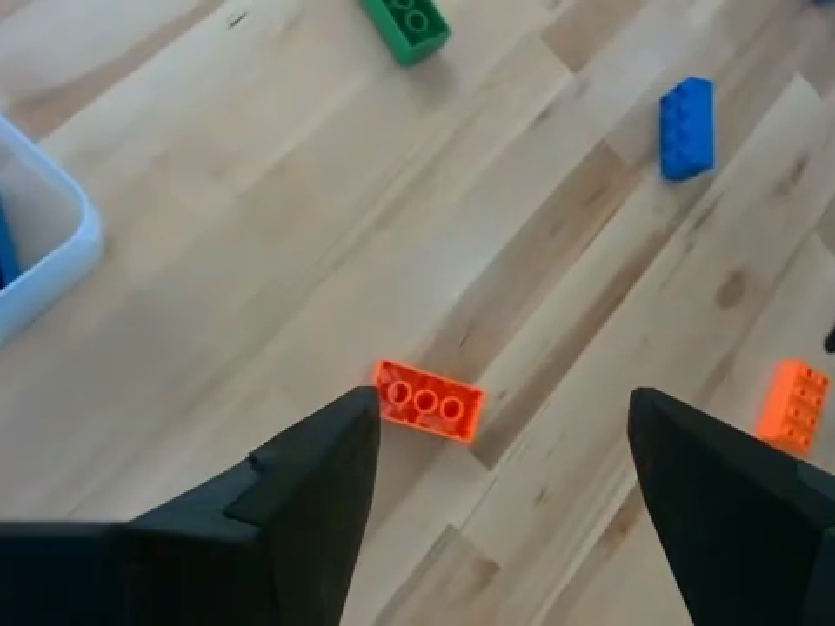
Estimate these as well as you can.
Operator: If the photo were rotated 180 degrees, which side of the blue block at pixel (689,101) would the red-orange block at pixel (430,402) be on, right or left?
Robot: Right
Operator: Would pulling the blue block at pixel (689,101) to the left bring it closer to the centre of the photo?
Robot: Yes
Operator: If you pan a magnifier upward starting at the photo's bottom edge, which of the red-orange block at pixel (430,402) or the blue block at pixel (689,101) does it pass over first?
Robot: The red-orange block
